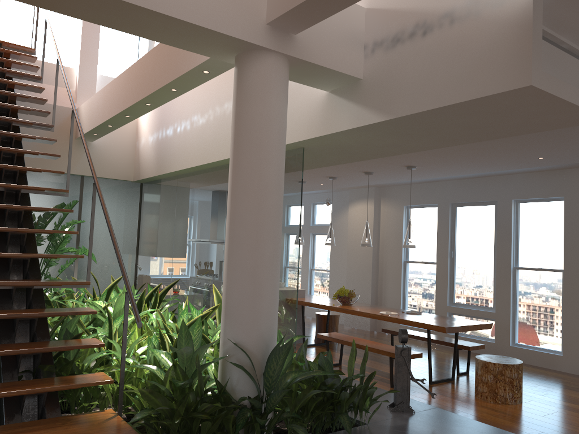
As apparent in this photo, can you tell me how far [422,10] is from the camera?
2891mm

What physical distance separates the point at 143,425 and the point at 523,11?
2.73 m

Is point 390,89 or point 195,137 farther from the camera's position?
point 195,137

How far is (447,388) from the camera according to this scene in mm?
5539

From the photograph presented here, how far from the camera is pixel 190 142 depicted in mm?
5317

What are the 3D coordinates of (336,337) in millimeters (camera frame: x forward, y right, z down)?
(6240, 588, 1502)

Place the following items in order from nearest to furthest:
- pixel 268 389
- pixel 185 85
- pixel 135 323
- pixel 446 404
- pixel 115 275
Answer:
pixel 268 389 → pixel 185 85 → pixel 135 323 → pixel 446 404 → pixel 115 275

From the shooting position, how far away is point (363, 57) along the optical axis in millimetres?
3256

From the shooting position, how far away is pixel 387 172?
6.58m

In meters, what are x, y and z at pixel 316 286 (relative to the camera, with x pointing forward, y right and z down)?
(10.96, 0.60, 1.51)

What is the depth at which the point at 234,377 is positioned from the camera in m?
2.73

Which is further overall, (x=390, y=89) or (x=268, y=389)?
(x=390, y=89)

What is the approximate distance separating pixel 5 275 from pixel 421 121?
9.19ft

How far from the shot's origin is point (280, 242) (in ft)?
9.54

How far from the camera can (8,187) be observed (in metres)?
3.74

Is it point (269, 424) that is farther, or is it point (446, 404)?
point (446, 404)

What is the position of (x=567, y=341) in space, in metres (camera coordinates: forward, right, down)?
(6.62, 3.67, 1.65)

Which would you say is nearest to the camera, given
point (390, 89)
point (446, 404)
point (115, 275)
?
point (390, 89)

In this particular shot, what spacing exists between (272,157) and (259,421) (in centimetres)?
139

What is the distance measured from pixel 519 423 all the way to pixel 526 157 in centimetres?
263

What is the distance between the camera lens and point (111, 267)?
6.57 m

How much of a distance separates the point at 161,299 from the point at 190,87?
2324mm

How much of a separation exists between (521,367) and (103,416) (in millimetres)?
4171
